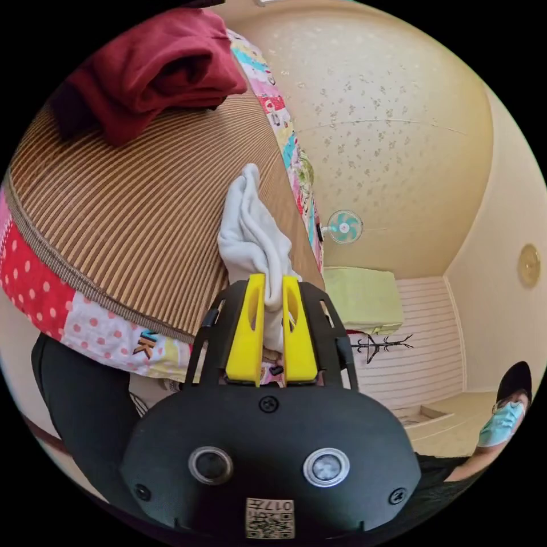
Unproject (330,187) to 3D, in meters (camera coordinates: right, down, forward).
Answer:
(0.637, -0.972, 1.598)

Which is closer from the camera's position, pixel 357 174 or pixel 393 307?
pixel 357 174

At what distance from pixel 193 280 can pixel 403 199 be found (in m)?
2.29

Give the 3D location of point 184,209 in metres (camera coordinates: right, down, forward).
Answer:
(-0.130, -0.094, 0.204)

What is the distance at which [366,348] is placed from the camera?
225.4 centimetres

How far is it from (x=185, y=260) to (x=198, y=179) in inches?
5.56

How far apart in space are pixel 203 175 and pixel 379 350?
10.336 ft

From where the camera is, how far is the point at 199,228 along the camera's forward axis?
23.2 cm

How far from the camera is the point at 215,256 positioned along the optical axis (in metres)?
0.26

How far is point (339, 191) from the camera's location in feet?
5.30

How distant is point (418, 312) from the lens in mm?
2279

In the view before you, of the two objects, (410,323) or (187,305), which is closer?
(187,305)

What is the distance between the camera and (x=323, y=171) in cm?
145.2

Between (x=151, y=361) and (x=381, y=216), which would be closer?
(x=151, y=361)

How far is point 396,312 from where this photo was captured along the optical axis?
7.055 ft

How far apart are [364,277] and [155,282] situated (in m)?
2.95

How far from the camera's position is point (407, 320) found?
2310 millimetres

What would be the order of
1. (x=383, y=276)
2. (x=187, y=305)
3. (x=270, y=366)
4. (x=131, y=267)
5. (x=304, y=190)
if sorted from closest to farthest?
(x=131, y=267), (x=187, y=305), (x=270, y=366), (x=304, y=190), (x=383, y=276)

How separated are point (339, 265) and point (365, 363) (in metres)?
1.79

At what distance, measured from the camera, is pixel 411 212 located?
60.95 inches

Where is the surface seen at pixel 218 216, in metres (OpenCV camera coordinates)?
(-0.101, -0.103, 0.274)

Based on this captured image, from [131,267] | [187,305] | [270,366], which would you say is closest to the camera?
[131,267]

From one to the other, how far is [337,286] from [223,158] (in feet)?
8.56
